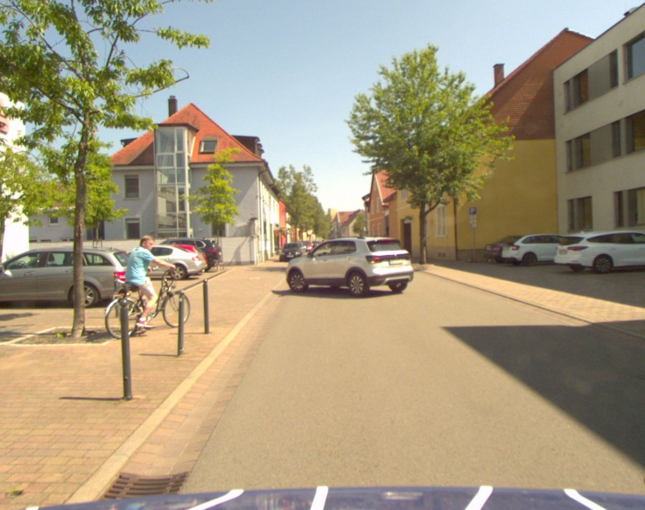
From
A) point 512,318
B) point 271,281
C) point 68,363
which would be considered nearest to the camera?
point 68,363

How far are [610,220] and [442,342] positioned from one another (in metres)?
20.0

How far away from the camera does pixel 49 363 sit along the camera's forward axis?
6867 millimetres

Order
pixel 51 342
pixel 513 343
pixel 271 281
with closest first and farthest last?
pixel 513 343, pixel 51 342, pixel 271 281

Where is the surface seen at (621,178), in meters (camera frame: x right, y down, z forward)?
(13.77, -3.52, 22.12)

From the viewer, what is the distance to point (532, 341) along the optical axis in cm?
750

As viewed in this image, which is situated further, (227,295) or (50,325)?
(227,295)

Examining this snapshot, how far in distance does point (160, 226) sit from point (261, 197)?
7.39 m

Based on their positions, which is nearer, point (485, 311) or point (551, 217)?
point (485, 311)

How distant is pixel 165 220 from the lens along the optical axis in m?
34.8

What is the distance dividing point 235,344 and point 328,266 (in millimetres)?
5572

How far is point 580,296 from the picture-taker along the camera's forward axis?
12.1 metres

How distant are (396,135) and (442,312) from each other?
48.5 feet

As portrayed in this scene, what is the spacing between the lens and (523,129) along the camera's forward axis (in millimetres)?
27862

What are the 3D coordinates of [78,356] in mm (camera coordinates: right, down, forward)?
(-3613, 1507, 7245)

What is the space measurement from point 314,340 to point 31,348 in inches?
179

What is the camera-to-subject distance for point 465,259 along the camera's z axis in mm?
28222

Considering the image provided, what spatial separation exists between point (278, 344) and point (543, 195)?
2462 cm

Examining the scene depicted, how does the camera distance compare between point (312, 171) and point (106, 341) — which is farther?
point (312, 171)

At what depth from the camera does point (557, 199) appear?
91.8 ft

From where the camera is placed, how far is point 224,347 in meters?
7.80

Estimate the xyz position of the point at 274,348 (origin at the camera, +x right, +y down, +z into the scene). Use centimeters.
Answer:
(-75, 149, 777)

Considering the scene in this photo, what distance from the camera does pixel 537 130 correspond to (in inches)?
1096
